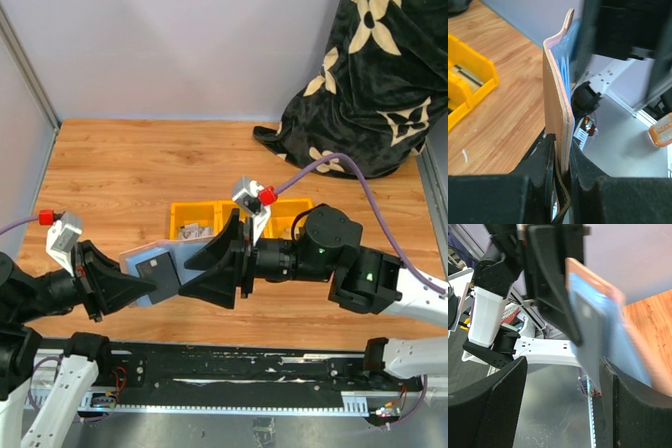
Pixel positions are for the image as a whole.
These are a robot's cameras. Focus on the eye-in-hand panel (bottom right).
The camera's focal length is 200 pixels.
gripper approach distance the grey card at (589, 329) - 3.5 cm
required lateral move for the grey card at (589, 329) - Right
